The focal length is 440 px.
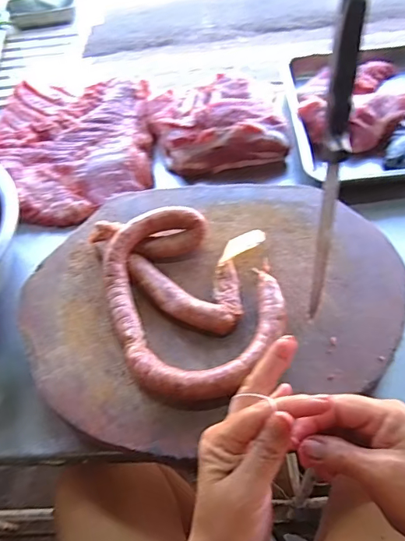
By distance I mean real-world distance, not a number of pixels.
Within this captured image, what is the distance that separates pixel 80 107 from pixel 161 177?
0.662 ft

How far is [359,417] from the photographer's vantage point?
301mm

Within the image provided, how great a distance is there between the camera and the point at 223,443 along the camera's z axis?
0.940 feet

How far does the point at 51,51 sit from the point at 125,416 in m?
0.994

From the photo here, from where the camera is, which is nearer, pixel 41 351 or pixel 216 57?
pixel 41 351

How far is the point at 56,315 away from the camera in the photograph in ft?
1.771

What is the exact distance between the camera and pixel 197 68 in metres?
2.341

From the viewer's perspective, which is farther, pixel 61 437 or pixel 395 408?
pixel 61 437

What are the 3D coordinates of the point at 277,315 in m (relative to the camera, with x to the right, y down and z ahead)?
(0.083, 0.050, 0.485)

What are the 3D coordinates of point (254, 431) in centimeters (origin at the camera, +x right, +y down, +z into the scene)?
(3.4, 10.5, 28.2)

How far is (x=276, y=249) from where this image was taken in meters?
0.577

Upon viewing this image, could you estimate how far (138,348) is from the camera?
1.565ft

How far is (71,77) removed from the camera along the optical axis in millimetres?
1079

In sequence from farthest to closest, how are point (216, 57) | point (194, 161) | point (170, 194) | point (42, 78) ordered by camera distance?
point (216, 57)
point (42, 78)
point (194, 161)
point (170, 194)

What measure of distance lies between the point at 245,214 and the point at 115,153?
0.305 meters

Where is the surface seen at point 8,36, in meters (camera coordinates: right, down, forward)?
(-0.468, -0.563, 1.123)

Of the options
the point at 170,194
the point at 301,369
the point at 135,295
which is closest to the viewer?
the point at 301,369

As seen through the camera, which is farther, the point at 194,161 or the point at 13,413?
the point at 194,161

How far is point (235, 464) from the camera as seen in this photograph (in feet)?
0.921

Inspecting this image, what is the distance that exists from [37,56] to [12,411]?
0.884 metres

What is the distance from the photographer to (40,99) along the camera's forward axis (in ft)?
2.926

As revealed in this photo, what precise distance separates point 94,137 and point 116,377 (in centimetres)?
50.1

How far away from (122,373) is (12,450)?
0.192 m
